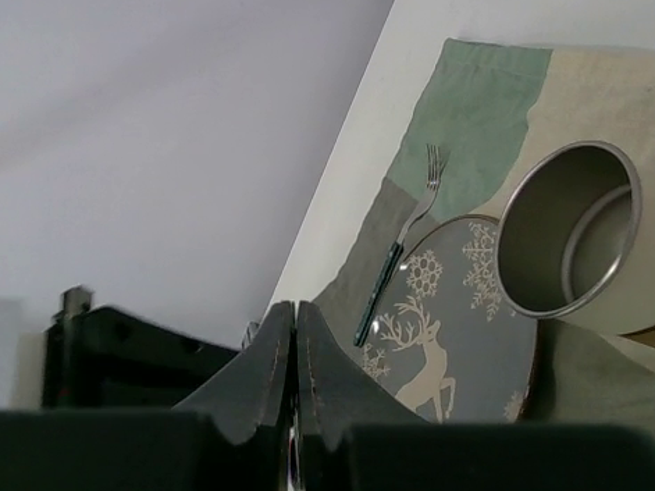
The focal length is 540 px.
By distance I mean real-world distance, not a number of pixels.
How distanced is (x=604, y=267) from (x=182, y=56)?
0.77 metres

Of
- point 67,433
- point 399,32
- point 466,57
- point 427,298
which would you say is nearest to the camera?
point 67,433

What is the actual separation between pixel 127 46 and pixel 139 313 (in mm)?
465

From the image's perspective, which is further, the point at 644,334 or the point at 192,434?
the point at 644,334

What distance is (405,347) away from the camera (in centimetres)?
45.8

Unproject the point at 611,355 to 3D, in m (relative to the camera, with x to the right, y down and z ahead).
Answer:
(0.142, 0.055, 0.277)

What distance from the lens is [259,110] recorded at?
91.8 cm

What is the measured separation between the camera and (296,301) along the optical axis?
814 mm

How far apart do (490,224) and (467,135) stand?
13.3 centimetres

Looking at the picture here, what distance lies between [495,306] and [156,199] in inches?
27.72

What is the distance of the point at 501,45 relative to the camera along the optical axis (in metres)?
0.48

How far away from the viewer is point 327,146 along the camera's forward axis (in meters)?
0.96

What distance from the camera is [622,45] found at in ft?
1.15

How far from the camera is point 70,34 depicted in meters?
0.82

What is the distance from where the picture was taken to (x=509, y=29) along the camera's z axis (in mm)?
490

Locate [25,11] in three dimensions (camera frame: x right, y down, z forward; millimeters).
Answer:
(-459, -356, 798)

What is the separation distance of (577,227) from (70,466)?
0.28 meters

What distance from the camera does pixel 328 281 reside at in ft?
2.32

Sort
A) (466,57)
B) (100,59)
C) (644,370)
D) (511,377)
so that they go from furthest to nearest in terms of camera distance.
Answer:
1. (100,59)
2. (466,57)
3. (511,377)
4. (644,370)

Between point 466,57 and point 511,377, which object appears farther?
point 466,57

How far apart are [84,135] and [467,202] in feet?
2.23

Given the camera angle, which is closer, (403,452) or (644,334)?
(403,452)

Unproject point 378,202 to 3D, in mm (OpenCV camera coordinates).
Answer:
(58, -49, 626)
